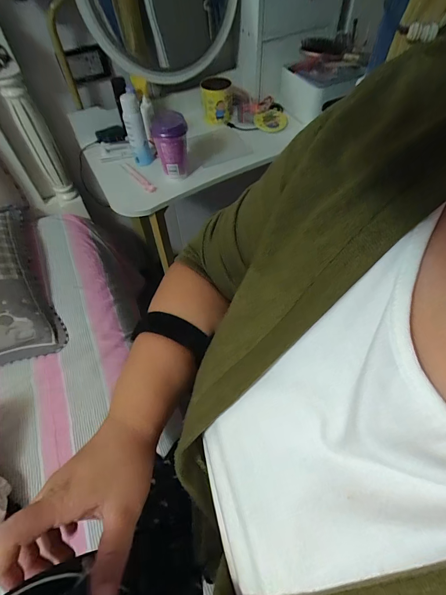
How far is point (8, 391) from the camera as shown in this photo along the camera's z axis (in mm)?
737

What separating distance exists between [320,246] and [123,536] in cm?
22.9

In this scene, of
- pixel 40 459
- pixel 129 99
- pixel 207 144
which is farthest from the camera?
pixel 207 144

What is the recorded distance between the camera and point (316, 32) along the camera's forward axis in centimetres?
97.5

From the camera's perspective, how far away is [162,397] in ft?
0.900

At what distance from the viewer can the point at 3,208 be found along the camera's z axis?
92.2cm

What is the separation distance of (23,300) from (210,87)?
0.765 meters

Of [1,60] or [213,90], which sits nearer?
[1,60]

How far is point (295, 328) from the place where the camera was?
200mm

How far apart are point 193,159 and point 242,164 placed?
0.126m

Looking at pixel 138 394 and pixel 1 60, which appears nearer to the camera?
pixel 138 394

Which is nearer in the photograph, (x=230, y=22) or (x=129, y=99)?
(x=129, y=99)

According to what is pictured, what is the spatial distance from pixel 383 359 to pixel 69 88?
3.007 feet

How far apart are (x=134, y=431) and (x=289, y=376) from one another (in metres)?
0.136

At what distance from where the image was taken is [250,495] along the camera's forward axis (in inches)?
8.07

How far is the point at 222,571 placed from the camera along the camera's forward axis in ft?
0.712

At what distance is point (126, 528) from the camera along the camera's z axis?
0.227 metres

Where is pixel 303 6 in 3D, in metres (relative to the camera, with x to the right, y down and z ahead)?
(0.224, -0.804, 0.918)

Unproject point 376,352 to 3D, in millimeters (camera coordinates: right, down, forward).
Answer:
(74, 26, 160)

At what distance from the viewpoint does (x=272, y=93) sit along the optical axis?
3.329 ft

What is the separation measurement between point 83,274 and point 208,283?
0.712 m

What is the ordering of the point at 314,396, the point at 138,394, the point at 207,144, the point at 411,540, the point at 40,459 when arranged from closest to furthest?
1. the point at 411,540
2. the point at 314,396
3. the point at 138,394
4. the point at 40,459
5. the point at 207,144

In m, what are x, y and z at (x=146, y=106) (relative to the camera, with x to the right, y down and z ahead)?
(-0.196, -0.491, 0.856)
